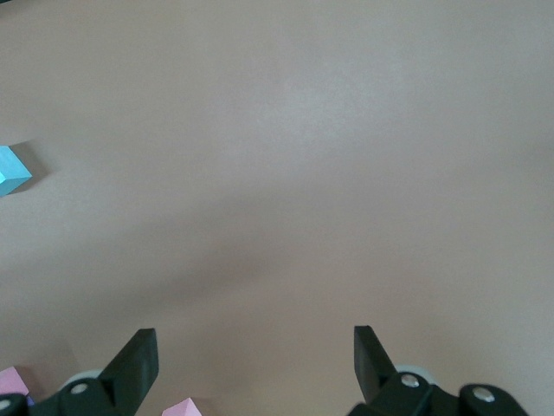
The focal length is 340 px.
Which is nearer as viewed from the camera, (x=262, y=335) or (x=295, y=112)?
(x=295, y=112)

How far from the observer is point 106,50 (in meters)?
0.532

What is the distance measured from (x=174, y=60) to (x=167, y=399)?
62.1 cm

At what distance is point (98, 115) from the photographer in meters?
0.550

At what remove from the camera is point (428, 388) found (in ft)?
0.331

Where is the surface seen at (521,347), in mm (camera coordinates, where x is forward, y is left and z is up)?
(640, -468, -266)

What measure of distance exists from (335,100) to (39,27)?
484mm

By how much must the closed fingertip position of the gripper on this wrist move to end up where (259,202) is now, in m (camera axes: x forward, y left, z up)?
(0.418, 0.024, 0.072)

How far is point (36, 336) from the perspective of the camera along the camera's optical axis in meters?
0.614

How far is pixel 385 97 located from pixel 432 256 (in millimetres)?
295

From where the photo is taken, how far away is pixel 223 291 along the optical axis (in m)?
0.608

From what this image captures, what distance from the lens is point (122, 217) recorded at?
580 millimetres

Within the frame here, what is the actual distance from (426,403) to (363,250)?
20.32 inches

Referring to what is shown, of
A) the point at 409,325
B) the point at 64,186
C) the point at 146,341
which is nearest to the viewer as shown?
the point at 146,341

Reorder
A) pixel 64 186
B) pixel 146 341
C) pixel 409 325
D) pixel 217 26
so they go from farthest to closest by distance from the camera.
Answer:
pixel 409 325, pixel 64 186, pixel 217 26, pixel 146 341

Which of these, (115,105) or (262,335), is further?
(262,335)

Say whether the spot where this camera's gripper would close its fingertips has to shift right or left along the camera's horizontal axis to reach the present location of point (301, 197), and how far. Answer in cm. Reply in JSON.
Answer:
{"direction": "right", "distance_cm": 5.0}

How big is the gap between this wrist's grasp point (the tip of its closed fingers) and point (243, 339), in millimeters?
500

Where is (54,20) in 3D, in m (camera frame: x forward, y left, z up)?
(0.523, 0.354, 0.297)

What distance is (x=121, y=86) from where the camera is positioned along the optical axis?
0.542 meters

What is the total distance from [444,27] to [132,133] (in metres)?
0.540

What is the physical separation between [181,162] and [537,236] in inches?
25.53

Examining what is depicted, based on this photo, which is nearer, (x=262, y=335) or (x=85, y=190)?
(x=85, y=190)

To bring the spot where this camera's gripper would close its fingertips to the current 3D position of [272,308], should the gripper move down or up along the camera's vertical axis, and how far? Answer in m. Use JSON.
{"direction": "down", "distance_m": 0.123}

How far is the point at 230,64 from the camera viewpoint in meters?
0.540

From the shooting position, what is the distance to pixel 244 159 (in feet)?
1.863

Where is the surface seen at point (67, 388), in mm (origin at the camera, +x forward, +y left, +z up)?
(105, 67, -57)
